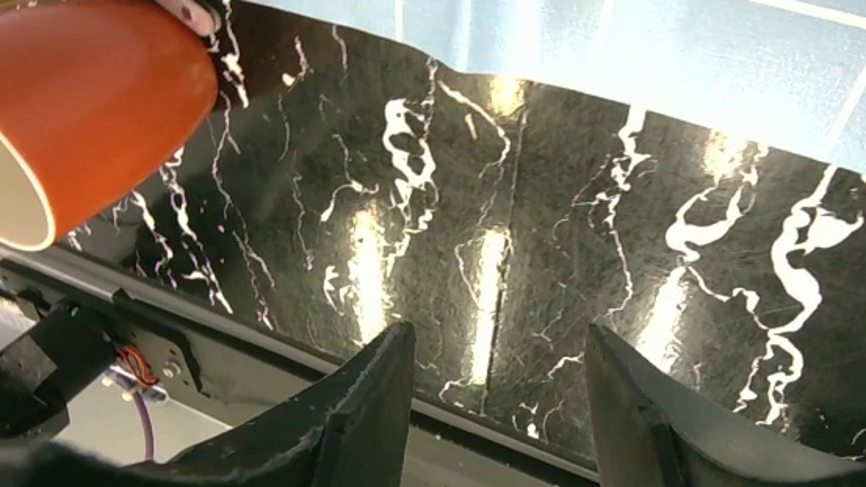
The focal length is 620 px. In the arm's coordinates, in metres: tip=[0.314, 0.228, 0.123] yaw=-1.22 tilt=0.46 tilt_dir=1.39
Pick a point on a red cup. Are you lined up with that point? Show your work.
Red cup: at (107, 85)
Where the gripper would land: (615, 141)
Offset right in the image: about -0.195 m
Offset up in the image: about 0.016 m
Image right, in the arm's axes = (cos(yaw), sin(yaw)) = (cos(-1.22), sin(-1.22)) = (0.344, -0.939)
Image up, in the arm's axes = (-sin(yaw), cos(yaw)) = (0.939, 0.344)
Move = offset right * image right + offset up * image up = -0.195 * (0.344, -0.939) + 0.016 * (0.939, 0.344) = (-0.052, 0.189) m
Goal = tip + move = (0.314, 0.228) + (-0.052, 0.189) = (0.262, 0.417) m
Distance to move = sqrt((-0.052)^2 + 0.189^2) = 0.196 m
Lined up (within 0.02 m)? 0.196 >= 0.02, so no
